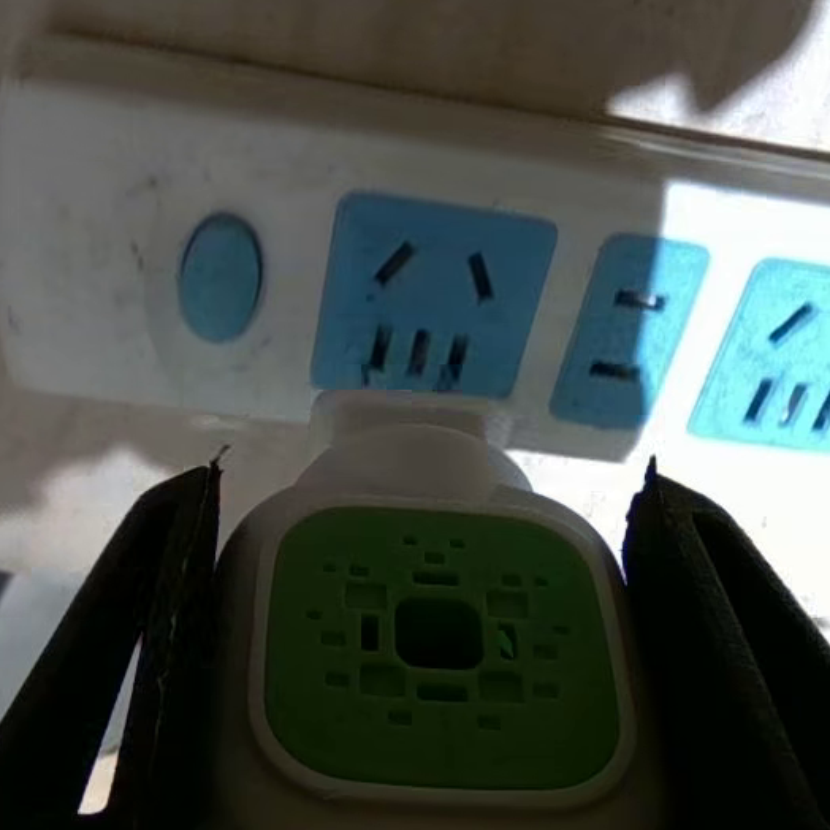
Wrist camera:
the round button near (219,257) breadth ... 13mm
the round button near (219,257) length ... 20mm
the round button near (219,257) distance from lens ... 155mm
